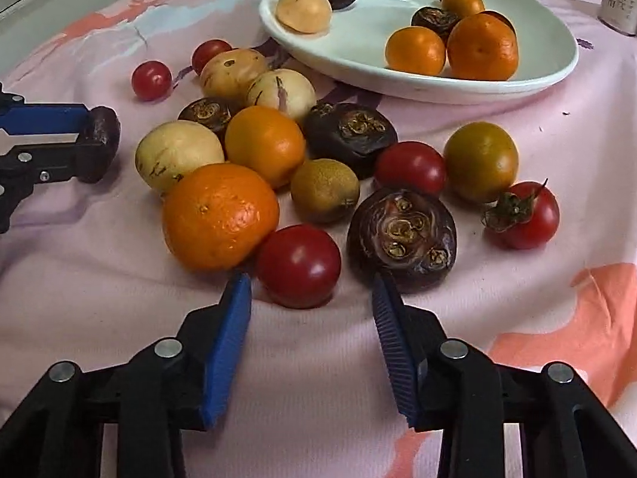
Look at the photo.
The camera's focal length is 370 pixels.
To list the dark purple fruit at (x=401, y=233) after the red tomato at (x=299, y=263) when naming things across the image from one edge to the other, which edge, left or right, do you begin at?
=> left
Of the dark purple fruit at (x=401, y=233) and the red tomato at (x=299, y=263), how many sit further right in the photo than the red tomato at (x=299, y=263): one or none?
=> one
